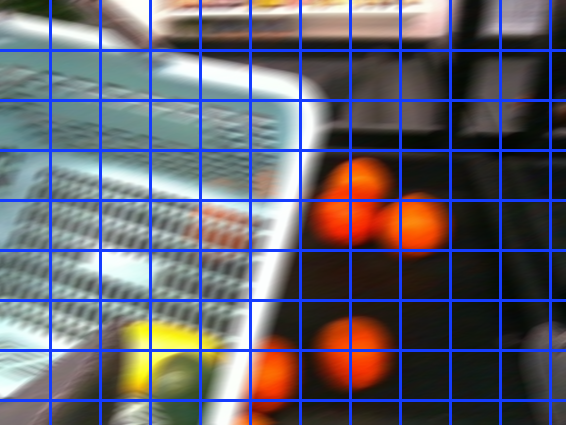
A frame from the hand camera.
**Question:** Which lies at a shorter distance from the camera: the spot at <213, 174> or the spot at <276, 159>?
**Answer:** The spot at <276, 159>

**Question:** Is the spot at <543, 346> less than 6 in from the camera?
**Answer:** Yes

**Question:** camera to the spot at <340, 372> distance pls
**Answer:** 20.7 in

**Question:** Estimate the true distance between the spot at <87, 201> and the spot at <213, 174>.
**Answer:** 6.2 in

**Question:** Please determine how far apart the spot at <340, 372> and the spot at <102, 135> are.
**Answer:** 13.8 in

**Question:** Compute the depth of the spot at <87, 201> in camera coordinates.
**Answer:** 21.8 in

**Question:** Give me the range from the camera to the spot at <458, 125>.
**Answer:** 33.4 in

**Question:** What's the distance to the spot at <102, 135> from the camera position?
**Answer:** 19.3 in

